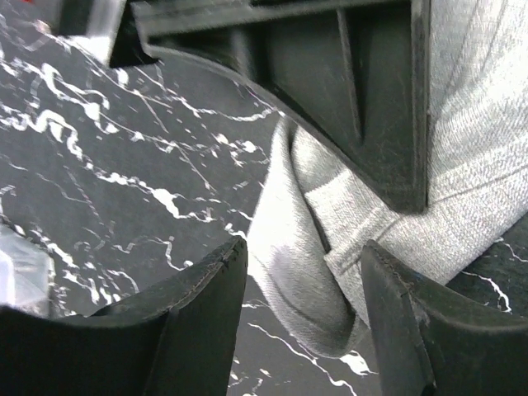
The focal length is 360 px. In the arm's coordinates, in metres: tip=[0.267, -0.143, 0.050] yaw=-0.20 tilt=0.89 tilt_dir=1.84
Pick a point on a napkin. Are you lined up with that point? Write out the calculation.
Napkin: pixel (308, 285)
Where the gripper would land if lowered straight down: (319, 237)
Offset right in the image ≈ -0.004 m
Offset up in the image ≈ -0.021 m
Image right, in the arm's axes = (cos(yaw), sin(yaw)) = (cos(-0.20), sin(-0.20)) = (0.980, -0.199)
Image up, in the arm's axes = (-sin(yaw), cos(yaw)) = (0.199, 0.980)
Move = offset right × image right + offset up × image up = -0.004 × (0.980, -0.199) + (-0.021) × (0.199, 0.980) = (-0.008, -0.020) m
Target = tip + move = (0.267, -0.143) + (-0.008, -0.020) = (0.259, -0.163) m
Length of the move = √((-0.008)² + (-0.020)²) = 0.022 m
Lined up (within 0.02 m)? 0.022 ≥ 0.02, so no
